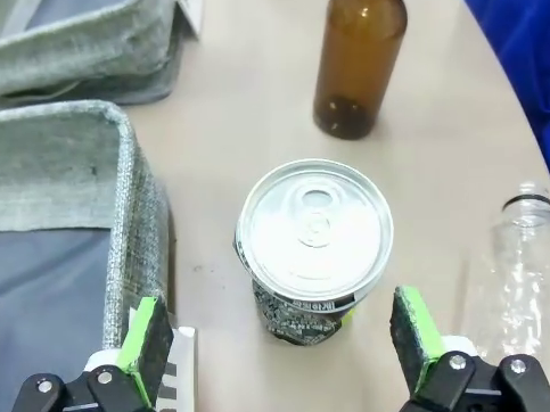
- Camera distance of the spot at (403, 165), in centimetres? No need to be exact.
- Approx. 31 cm.
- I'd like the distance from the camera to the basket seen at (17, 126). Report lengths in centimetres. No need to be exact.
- Approx. 22 cm.
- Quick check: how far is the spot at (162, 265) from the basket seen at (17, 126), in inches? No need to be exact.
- Approx. 5 in.
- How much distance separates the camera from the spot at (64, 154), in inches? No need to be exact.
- Approx. 10 in.
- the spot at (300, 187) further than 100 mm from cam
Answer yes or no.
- Yes.
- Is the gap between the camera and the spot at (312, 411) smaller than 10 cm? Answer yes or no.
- No.
